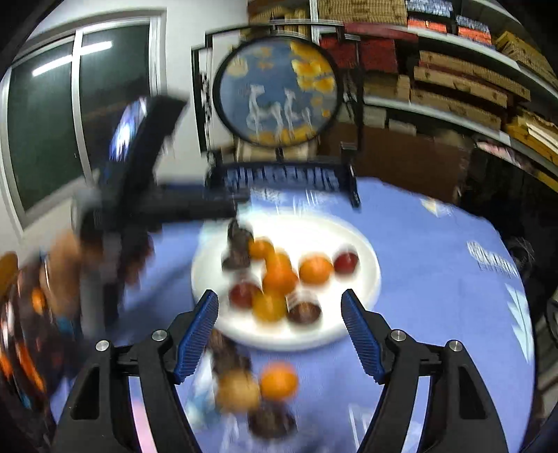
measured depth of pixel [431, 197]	916 mm
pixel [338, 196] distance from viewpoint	533 mm
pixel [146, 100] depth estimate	108 mm
